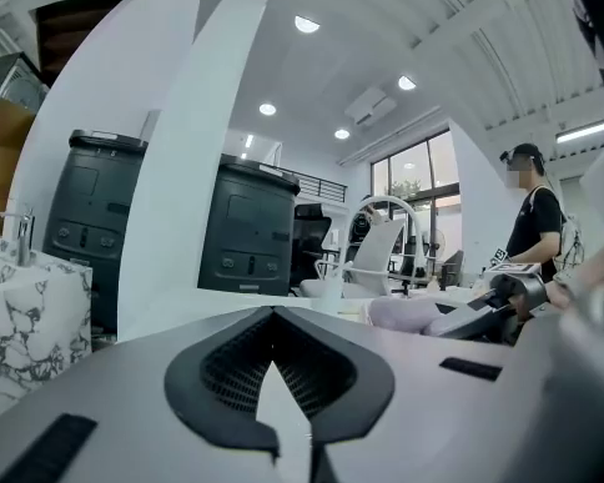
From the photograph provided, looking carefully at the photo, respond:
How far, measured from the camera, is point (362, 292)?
1.115 metres

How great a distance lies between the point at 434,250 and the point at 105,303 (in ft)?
18.272

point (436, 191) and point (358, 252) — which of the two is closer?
point (358, 252)

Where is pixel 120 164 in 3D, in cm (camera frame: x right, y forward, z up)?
(-82.1, 56.8, 33.1)

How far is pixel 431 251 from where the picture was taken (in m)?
4.362

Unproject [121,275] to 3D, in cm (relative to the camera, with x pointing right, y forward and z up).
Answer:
(-47.9, 37.5, -11.2)

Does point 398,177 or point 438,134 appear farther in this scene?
point 398,177

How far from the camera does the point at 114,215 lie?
1.892 feet

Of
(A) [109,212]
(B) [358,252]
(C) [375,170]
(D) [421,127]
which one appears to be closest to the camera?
(A) [109,212]

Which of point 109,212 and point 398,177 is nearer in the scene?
point 109,212

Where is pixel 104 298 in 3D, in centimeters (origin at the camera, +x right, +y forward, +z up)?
(-85.6, 56.3, -30.0)

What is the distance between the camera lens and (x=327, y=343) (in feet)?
0.239

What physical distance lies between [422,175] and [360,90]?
3115mm

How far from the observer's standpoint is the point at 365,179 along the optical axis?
7.508m

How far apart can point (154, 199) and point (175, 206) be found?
0.216 feet

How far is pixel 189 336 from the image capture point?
0.221 feet

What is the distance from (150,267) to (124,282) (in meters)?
0.093

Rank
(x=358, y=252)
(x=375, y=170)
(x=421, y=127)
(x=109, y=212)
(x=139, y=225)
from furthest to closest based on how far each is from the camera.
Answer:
(x=375, y=170) → (x=421, y=127) → (x=358, y=252) → (x=109, y=212) → (x=139, y=225)

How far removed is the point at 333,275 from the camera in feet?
1.807

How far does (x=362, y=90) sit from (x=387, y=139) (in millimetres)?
1944

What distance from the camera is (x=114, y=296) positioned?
59.0 centimetres

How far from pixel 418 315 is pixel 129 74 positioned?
6.831ft

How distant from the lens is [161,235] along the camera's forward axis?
41.9cm
